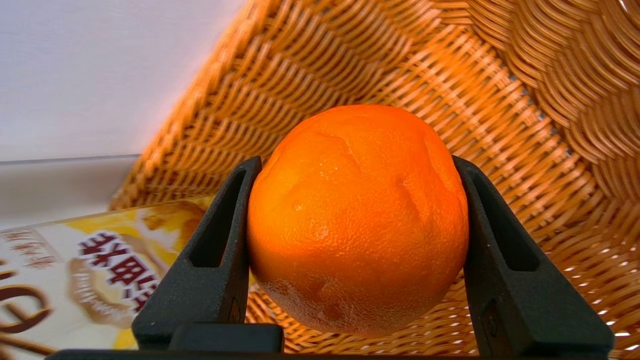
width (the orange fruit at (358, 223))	6.0 cm
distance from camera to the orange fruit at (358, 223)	7.6 cm
